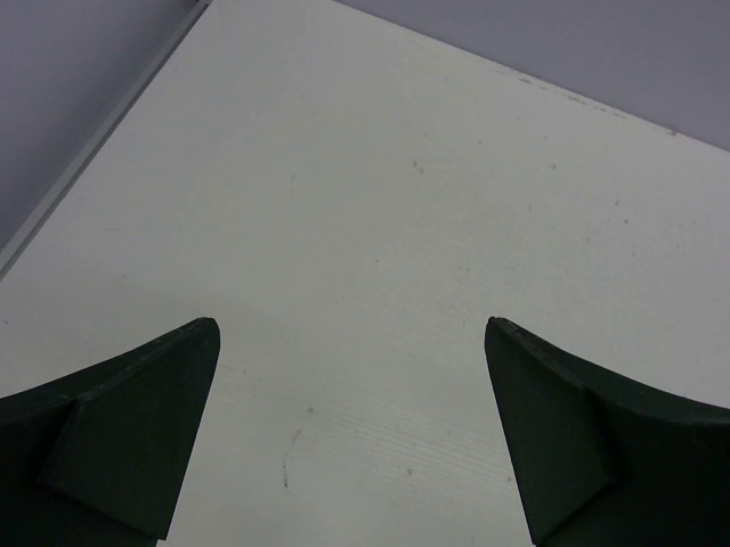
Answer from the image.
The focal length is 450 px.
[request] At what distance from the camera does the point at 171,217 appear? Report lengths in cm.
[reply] Roughly 39.4 centimeters.
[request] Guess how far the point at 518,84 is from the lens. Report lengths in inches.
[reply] I'd estimate 23.4 inches.
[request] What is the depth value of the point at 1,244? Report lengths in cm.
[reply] Roughly 36.0 centimeters from the viewpoint.
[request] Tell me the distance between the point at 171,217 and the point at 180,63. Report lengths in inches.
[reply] About 8.0 inches apart.
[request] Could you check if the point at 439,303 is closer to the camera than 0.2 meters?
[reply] no
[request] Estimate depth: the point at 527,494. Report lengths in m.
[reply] I'd say 0.113 meters.
